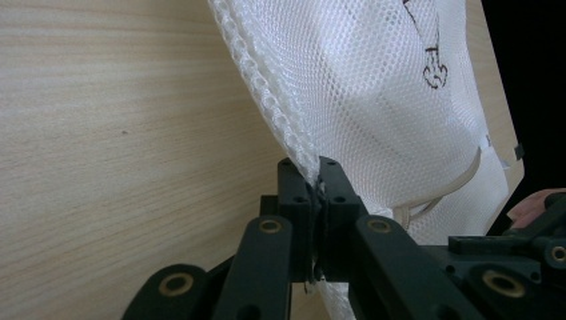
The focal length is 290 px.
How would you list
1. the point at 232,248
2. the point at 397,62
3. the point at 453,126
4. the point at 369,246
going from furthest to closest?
the point at 453,126 → the point at 397,62 → the point at 232,248 → the point at 369,246

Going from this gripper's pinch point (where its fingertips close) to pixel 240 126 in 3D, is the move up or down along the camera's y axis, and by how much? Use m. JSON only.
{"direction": "up", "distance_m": 0.024}

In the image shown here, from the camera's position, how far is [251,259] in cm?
5.9

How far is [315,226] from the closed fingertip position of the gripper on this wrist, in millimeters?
30

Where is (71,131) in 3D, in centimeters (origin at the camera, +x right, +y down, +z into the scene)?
(-7.3, -1.0, 9.9)

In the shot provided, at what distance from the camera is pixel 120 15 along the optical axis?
0.115m

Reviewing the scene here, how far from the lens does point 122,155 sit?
109mm

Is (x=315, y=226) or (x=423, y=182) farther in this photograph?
(x=423, y=182)

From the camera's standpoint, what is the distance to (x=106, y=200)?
4.06 inches

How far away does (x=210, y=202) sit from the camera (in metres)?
0.129

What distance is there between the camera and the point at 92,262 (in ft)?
0.321

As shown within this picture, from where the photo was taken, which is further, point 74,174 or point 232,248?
point 232,248

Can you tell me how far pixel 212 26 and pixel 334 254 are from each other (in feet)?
0.402

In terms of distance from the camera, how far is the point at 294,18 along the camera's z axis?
0.160 metres

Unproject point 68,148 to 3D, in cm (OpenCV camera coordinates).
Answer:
(-7.3, -0.4, 9.8)

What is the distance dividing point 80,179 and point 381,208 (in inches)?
6.33

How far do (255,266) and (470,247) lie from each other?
0.081 metres

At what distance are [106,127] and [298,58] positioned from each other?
0.327ft

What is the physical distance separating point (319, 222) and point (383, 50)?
141 mm

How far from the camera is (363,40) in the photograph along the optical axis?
179mm

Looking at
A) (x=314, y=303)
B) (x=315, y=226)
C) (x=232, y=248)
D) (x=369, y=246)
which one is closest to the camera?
(x=369, y=246)

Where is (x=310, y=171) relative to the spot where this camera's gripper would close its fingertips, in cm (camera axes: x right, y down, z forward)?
(-0.1, -0.3, -1.6)

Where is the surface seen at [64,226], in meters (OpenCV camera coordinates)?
(-0.072, 0.022, 0.094)

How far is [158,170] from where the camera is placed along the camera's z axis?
116 millimetres

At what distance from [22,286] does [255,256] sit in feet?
0.259

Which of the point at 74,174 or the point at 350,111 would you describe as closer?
the point at 74,174

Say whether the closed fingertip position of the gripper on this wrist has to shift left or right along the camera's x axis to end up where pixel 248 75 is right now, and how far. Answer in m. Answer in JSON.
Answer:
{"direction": "left", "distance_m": 0.021}
